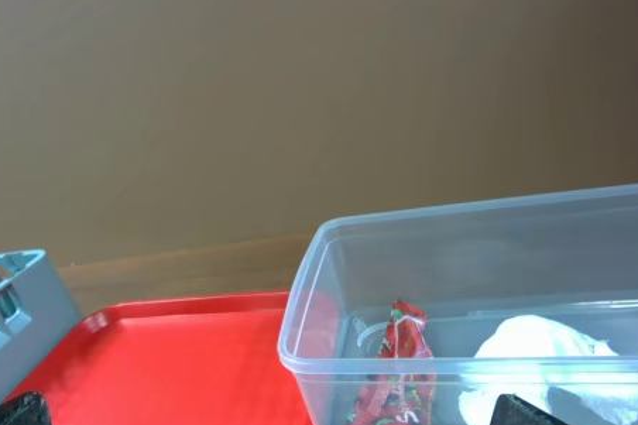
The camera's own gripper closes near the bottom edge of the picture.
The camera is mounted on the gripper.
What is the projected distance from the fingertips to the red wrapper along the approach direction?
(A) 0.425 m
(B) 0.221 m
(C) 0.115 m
C
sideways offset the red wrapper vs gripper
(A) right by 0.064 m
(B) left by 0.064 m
A
